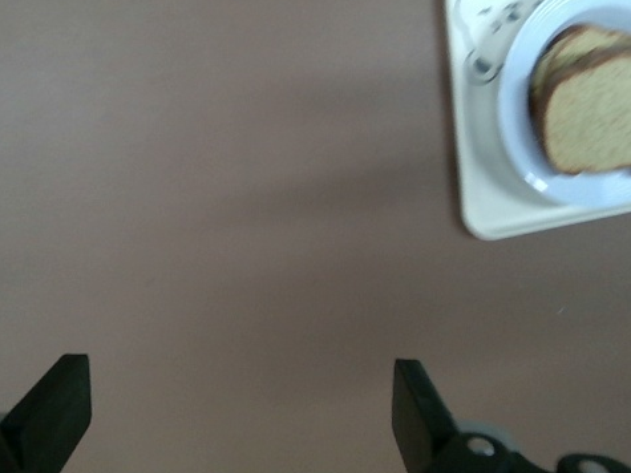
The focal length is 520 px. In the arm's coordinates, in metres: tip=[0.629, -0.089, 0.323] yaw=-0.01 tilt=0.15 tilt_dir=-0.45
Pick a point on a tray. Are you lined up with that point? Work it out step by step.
Tray: pixel (484, 205)
Going straight down, the gripper lands at: (217, 205)
Error right in the picture ≈ 0.269 m
Error up in the picture ≈ -0.011 m
Picture right, in the arm's axes = (cos(yaw), sin(yaw)) = (cos(-0.01), sin(-0.01)) = (1.000, -0.010)
Picture up, in the arm's axes = (-sin(yaw), cos(yaw)) = (0.010, 1.000)
Move = error right × picture right + error up × picture up = 0.269 × (1.000, -0.010) + (-0.011) × (0.010, 1.000) = (0.269, -0.014) m
New position = tip + move = (0.629, -0.089) + (0.269, -0.014) = (0.898, -0.103) m
Length of the move = √(0.269² + (-0.014)²) = 0.269 m
Lined up (within 0.02 m)? 0.269 ≥ 0.02, so no
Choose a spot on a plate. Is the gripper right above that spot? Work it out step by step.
Plate: pixel (524, 65)
Going straight down, the gripper lands at: (217, 205)
Error right in the picture ≈ 0.284 m
Error up in the picture ≈ 0.124 m
Picture right, in the arm's axes = (cos(yaw), sin(yaw)) = (cos(-0.01), sin(-0.01)) = (1.000, -0.010)
Picture up, in the arm's axes = (-sin(yaw), cos(yaw)) = (0.010, 1.000)
Move = error right × picture right + error up × picture up = 0.284 × (1.000, -0.010) + 0.124 × (0.010, 1.000) = (0.285, 0.121) m
New position = tip + move = (0.629, -0.089) + (0.285, 0.121) = (0.914, 0.032) m
Length of the move = √(0.285² + 0.121²) = 0.310 m
Lined up (within 0.02 m)? 0.310 ≥ 0.02, so no
